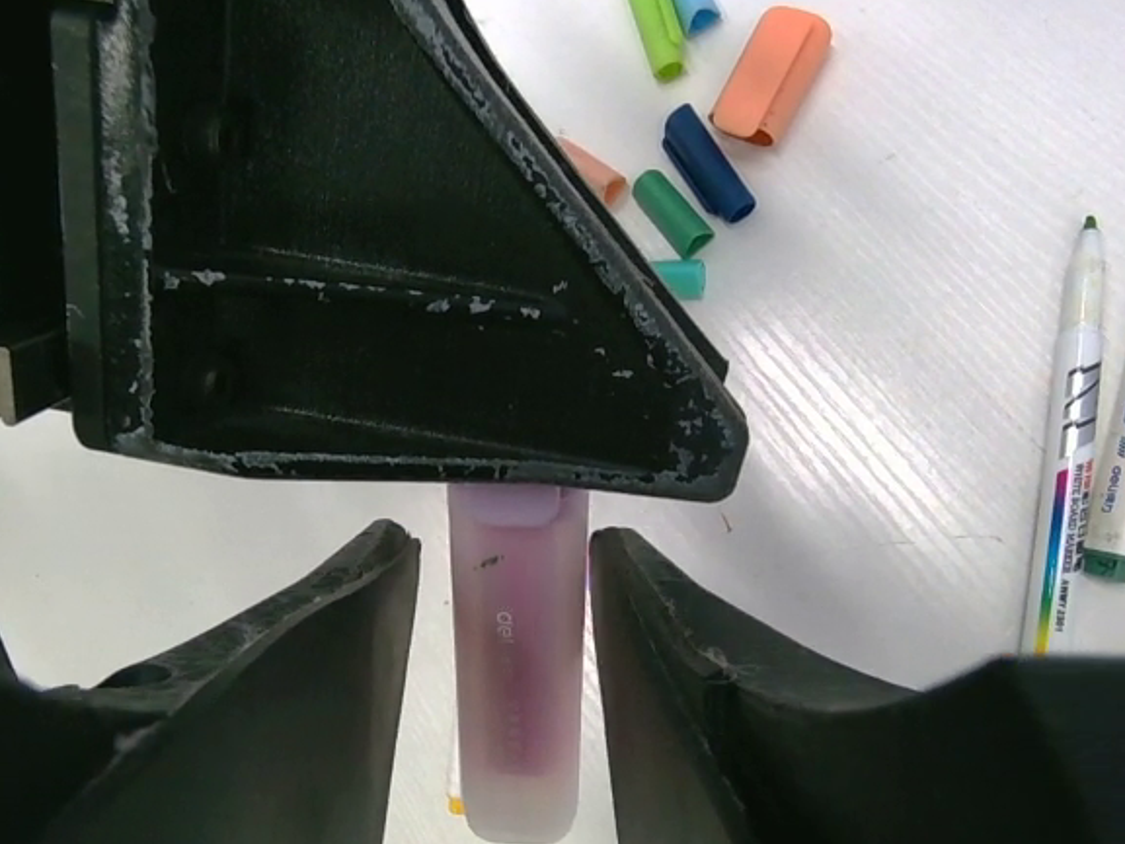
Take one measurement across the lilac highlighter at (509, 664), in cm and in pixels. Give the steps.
True size ≈ 2.4 cm
Opposite edges: (457, 664), (581, 664)
Size in the image = 581 − 457 = 124 px
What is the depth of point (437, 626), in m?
0.274
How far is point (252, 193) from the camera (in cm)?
9.2
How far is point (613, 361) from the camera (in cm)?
9.9
